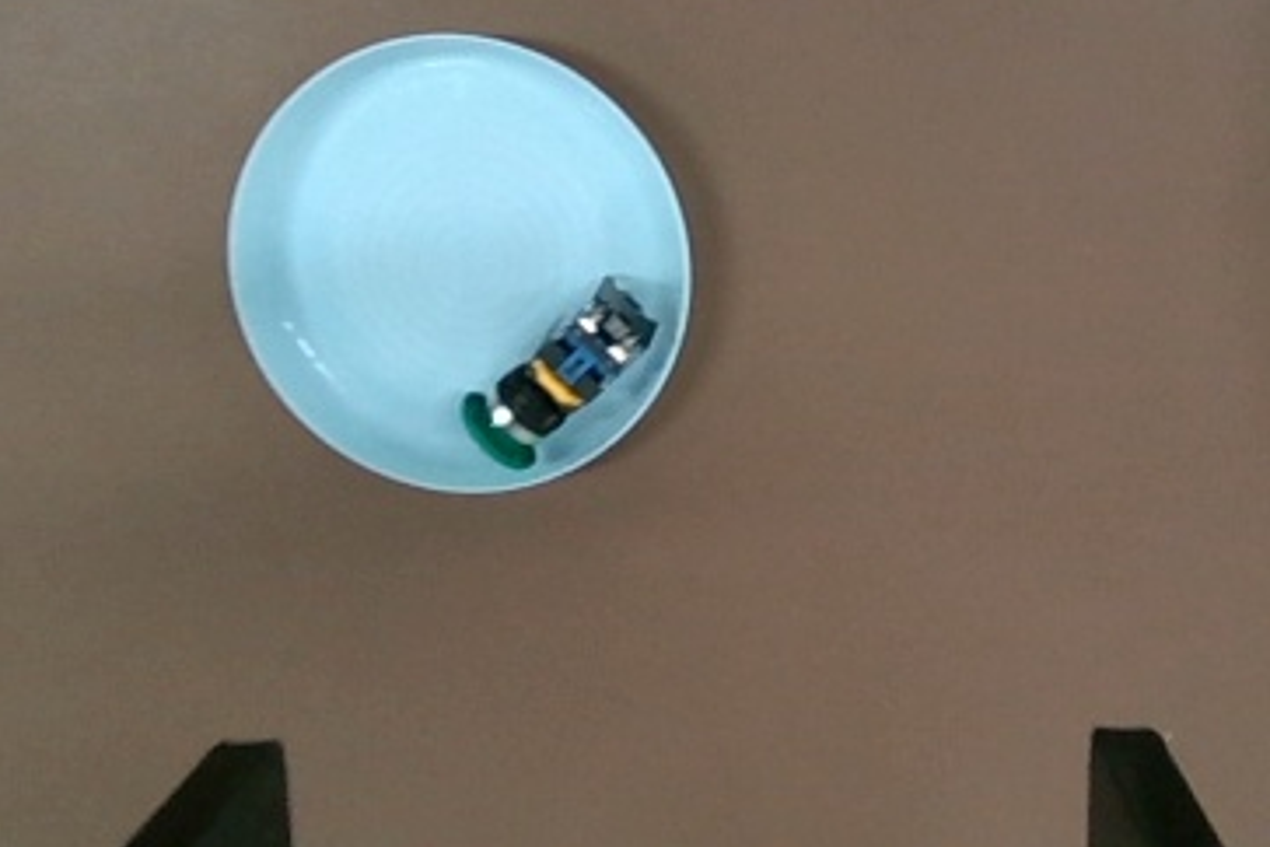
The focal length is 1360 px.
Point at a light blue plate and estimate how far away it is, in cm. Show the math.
Pixel: (442, 197)
Edge pixels: (232, 264), (687, 264)
Size in the image = 687 - 232 = 455 px
Physical size ~ 18.3 cm
Depth = focal length * physical size / size in the image = 1360 * 18.3 / 455 = 54.7 cm
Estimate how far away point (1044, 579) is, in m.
0.562
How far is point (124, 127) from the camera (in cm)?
55.0
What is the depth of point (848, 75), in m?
0.526
